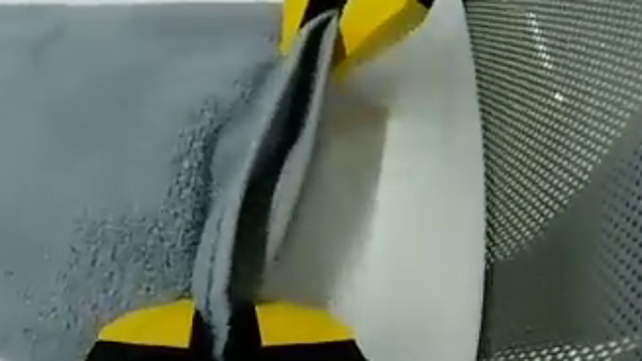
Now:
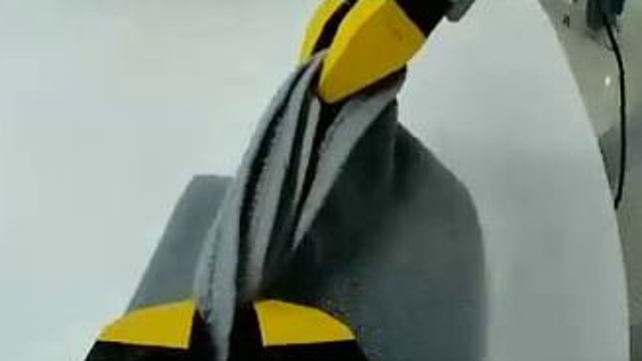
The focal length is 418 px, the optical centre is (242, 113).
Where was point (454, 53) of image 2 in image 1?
out of view
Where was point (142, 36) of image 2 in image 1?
out of view
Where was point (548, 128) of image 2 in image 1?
out of view
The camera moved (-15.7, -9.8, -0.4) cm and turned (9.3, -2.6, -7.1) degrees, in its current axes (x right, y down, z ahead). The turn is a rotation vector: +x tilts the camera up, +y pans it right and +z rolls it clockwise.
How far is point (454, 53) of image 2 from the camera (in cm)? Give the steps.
In image 1: out of view, so can't triangulate
Estimated depth ≈ 41.0 cm
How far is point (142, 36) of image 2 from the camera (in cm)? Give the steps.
In image 1: out of view, so can't triangulate
Estimated depth ≈ 47.9 cm
